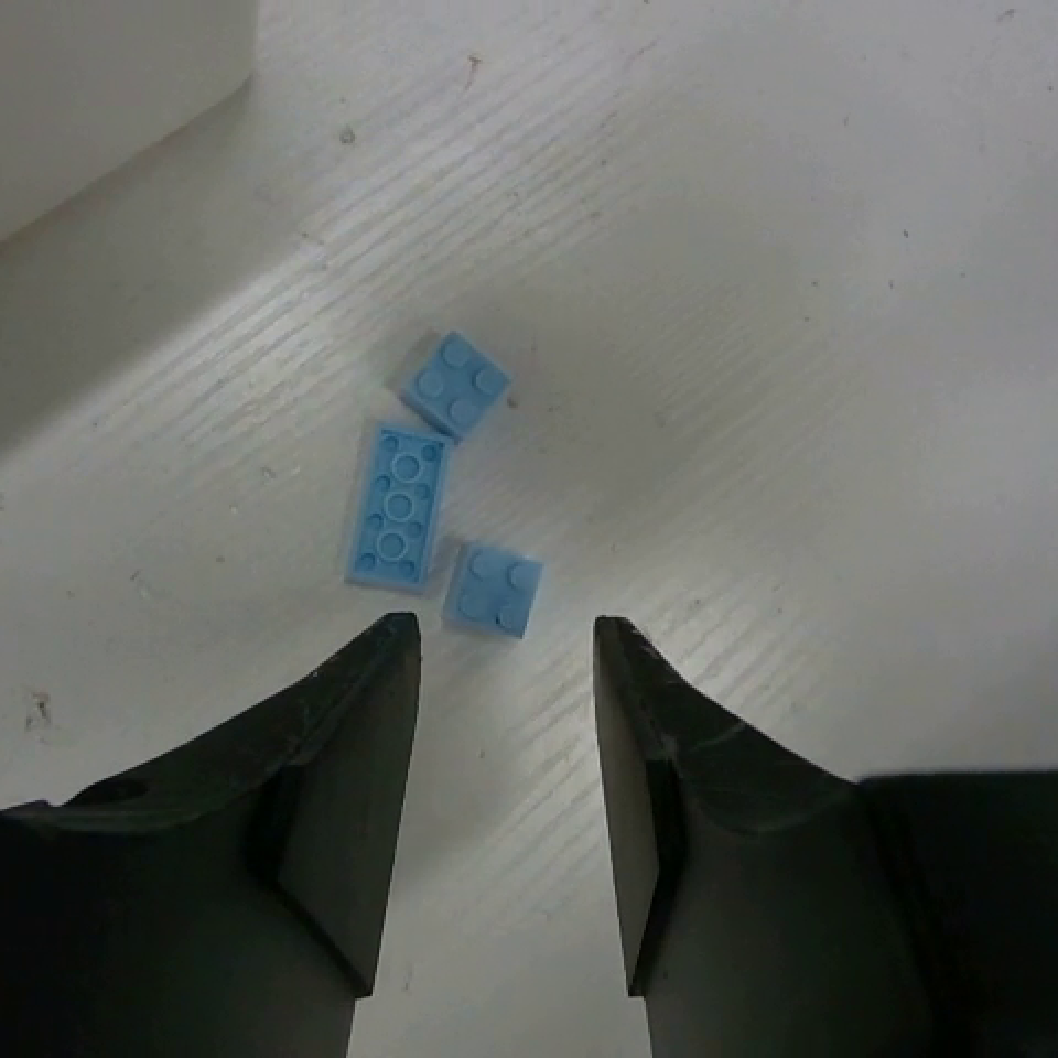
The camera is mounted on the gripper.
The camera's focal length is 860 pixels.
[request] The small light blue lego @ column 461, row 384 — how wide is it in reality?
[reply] approx. 15 mm
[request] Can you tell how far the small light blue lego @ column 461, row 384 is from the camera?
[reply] approx. 172 mm
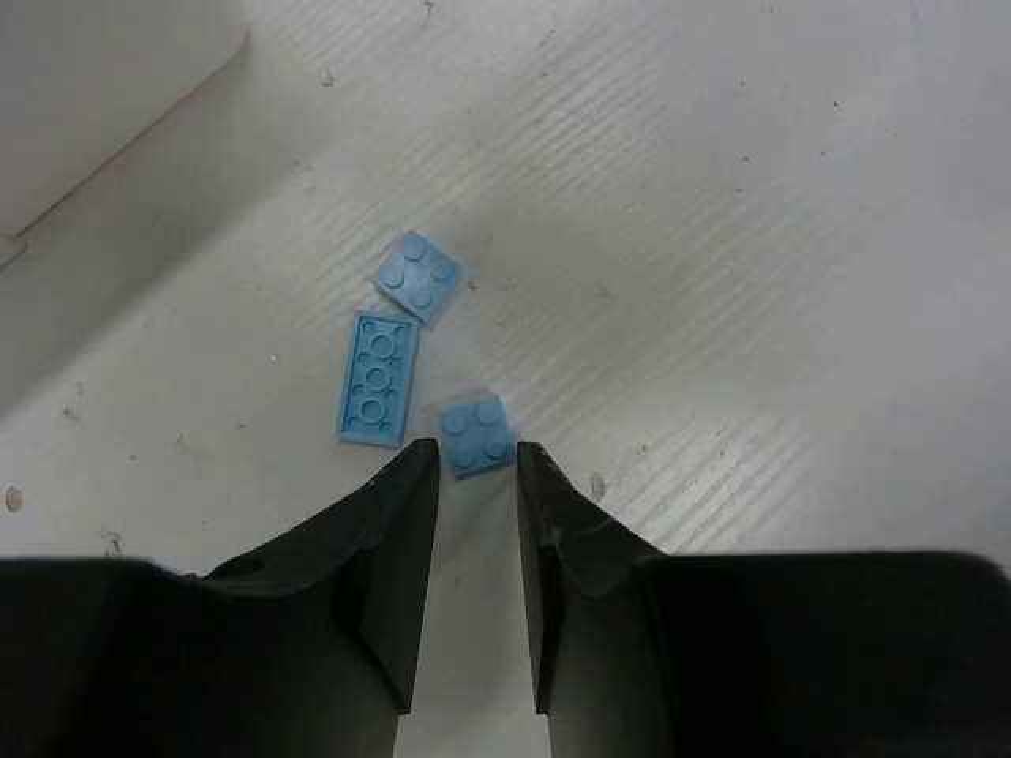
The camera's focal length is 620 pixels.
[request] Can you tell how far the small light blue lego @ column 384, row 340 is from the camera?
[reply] approx. 153 mm
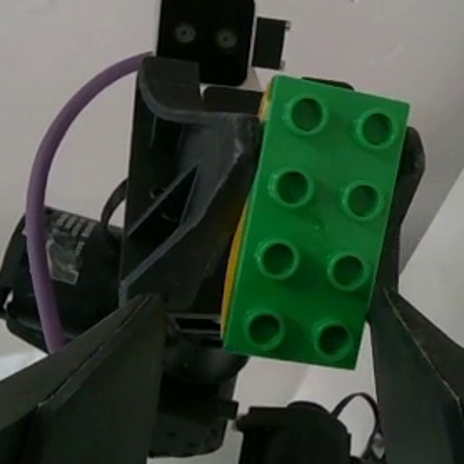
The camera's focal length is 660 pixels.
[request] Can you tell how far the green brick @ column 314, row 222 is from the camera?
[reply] approx. 141 mm
